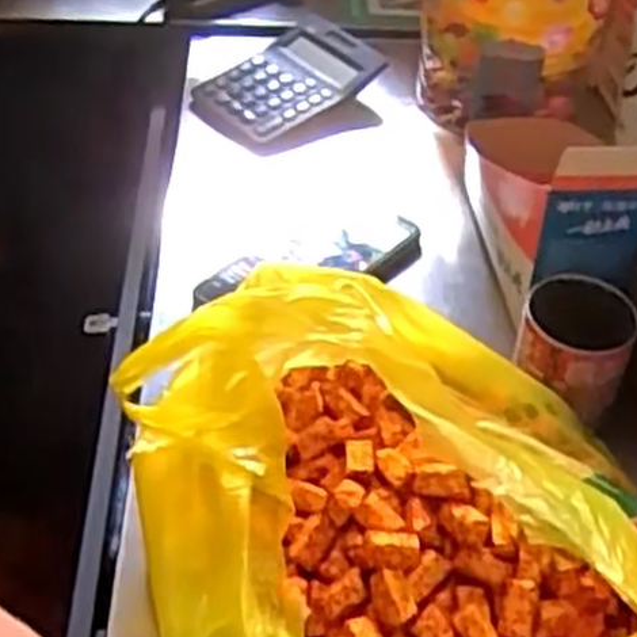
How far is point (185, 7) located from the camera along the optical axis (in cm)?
89.9

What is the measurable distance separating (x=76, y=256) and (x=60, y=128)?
0.229 metres

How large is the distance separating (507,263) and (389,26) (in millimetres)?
329

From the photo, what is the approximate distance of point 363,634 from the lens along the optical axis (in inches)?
17.68

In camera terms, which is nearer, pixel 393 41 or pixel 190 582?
pixel 190 582

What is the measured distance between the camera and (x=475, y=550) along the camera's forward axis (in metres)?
0.468

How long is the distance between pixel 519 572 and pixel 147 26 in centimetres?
61.8

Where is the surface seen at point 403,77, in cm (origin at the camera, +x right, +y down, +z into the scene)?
(6.9, -19.6, 83.0)

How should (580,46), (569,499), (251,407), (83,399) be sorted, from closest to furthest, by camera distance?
(569,499), (251,407), (580,46), (83,399)

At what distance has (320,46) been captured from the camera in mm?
839

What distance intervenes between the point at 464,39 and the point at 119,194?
0.507m

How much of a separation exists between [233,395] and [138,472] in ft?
0.185

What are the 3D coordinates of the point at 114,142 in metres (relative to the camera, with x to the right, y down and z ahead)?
(-0.210, -0.181, 1.050)

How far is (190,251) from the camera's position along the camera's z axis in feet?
3.548

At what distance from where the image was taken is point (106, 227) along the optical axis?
118.2cm

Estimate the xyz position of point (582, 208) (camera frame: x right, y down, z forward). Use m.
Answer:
(0.151, -0.064, 0.593)

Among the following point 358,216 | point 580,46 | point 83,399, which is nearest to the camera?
point 580,46

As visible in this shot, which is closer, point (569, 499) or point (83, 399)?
point (569, 499)

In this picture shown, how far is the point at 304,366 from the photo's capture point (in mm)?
573

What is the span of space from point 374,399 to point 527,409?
0.081 m

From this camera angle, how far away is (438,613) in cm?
46.0

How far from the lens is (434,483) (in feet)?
1.590

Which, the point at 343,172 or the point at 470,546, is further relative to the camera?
the point at 343,172
